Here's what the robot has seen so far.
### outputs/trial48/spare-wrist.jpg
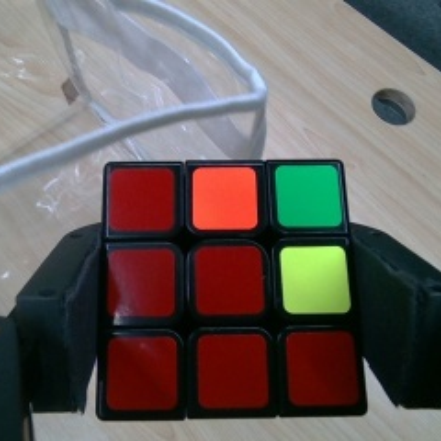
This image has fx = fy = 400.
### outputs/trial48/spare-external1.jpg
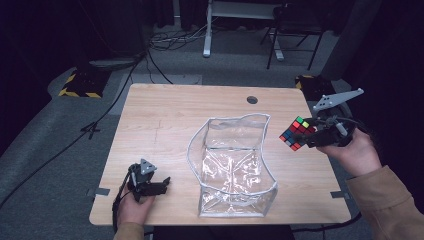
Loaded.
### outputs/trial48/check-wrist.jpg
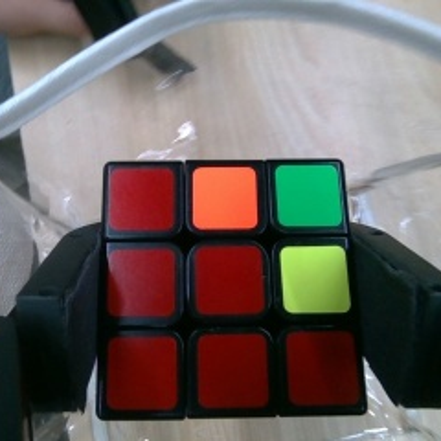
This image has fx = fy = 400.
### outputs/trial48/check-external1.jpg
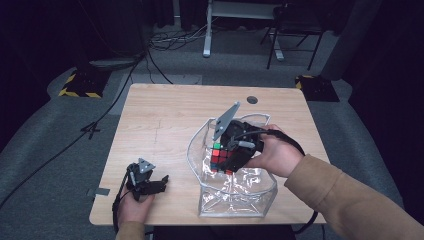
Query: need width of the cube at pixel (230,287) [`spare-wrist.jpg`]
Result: 55 mm
